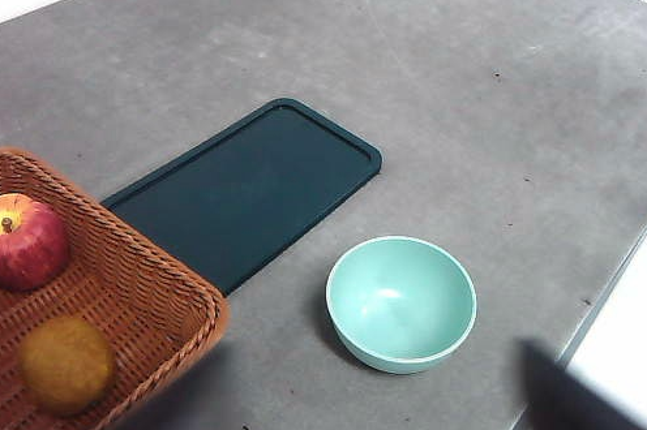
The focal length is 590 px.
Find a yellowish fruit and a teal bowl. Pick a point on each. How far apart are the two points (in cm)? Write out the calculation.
Yellowish fruit: at (68, 360), depth ≈ 40.9 cm
Teal bowl: at (402, 304), depth ≈ 52.0 cm
Difference in the image plane ≈ 23.5 cm
Depth difference = 52.0 − 40.9 = 11.1 cm
Distance = √(difference in the image plane² + depth difference²) = √(23.5² + 11.1²) = 26.0 cm
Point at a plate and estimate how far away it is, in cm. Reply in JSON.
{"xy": [243, 189], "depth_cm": 60.5}
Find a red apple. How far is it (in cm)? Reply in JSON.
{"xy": [15, 240], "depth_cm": 45.0}
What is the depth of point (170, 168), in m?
0.61
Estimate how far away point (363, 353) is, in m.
0.45
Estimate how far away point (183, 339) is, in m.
0.47
